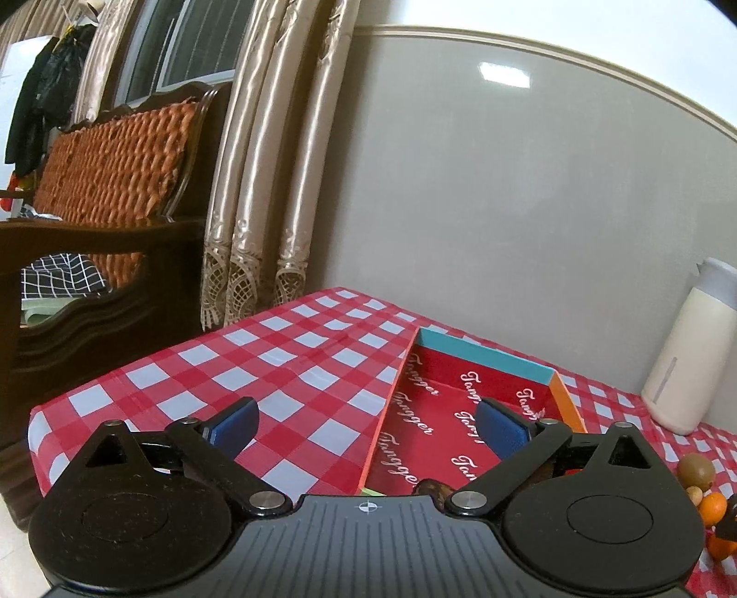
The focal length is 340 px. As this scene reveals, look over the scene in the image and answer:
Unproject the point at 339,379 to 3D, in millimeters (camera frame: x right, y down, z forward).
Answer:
(-28, 61, 336)

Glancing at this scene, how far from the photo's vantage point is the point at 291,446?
0.774ft

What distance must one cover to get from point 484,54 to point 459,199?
0.29m

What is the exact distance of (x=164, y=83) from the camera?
2.981 feet

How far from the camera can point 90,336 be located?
48.1 cm

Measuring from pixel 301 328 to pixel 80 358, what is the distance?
17.47 inches

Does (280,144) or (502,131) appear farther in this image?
(280,144)

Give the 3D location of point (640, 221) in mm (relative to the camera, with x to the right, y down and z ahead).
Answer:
(443, -158, 414)

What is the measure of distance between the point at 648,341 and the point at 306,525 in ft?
2.06

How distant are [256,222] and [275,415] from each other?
1.300ft

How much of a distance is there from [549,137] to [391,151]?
282 millimetres

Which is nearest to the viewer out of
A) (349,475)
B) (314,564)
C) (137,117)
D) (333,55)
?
(314,564)

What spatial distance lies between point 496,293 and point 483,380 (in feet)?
0.80

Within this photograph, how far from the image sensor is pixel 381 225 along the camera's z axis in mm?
612

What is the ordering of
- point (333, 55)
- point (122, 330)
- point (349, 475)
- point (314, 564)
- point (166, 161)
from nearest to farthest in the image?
point (314, 564) < point (349, 475) < point (333, 55) < point (122, 330) < point (166, 161)

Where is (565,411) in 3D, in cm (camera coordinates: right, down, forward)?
(18.4, 8.8, 27.6)

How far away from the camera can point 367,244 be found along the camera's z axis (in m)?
0.63

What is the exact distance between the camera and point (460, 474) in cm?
23.9

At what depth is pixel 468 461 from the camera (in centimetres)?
25.6

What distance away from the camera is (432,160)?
54.6 centimetres

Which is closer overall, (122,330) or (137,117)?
(122,330)

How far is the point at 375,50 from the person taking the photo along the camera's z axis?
52.7cm
